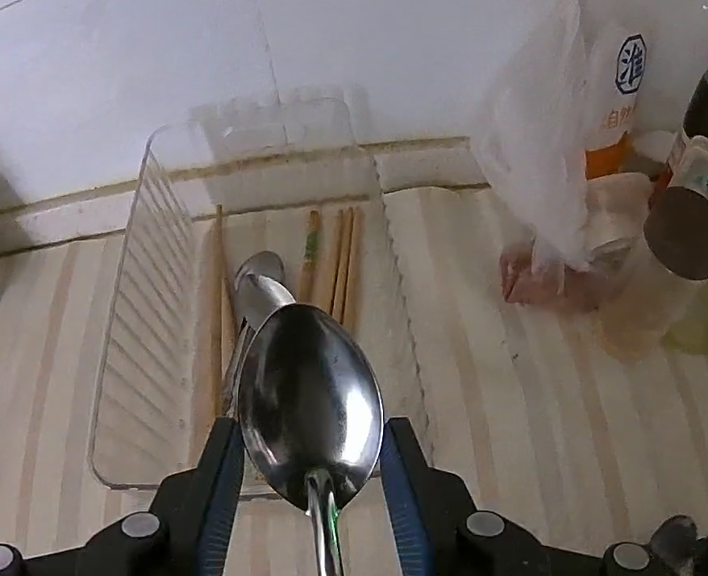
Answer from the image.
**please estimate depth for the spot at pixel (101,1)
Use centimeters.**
Approximately 25.9 cm.

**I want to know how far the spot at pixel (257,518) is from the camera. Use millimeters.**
About 283 mm.

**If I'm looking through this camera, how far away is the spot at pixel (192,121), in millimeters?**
Maybe 354 mm.

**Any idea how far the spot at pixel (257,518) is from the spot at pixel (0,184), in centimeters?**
Around 36.8 cm.

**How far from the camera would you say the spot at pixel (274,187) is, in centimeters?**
It's roughly 40.6 cm from the lens.

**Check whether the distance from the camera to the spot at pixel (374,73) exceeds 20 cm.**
yes

